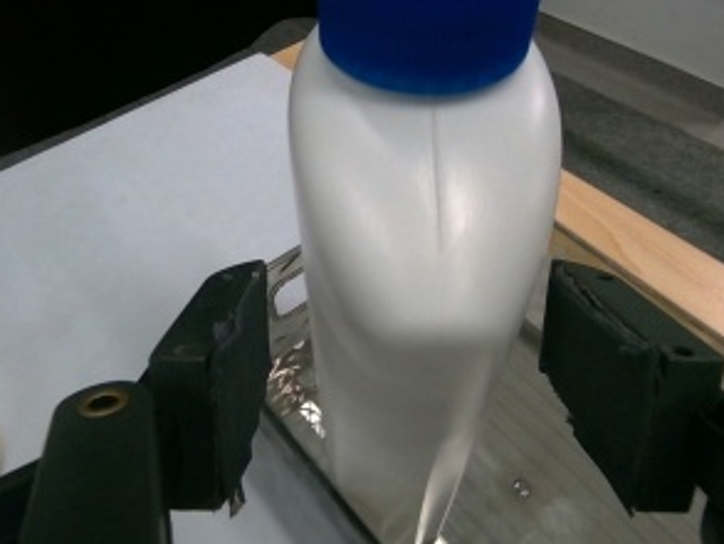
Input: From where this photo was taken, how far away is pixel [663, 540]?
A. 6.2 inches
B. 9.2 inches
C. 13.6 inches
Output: B
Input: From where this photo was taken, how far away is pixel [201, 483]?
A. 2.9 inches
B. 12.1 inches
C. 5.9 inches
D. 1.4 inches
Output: A
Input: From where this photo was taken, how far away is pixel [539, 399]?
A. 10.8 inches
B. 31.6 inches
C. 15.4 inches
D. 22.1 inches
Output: A
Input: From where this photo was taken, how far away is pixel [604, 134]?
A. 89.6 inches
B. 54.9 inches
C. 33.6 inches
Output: B
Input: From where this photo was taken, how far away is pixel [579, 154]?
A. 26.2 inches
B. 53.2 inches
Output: B
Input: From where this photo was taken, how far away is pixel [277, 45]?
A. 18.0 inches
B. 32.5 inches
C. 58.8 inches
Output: C
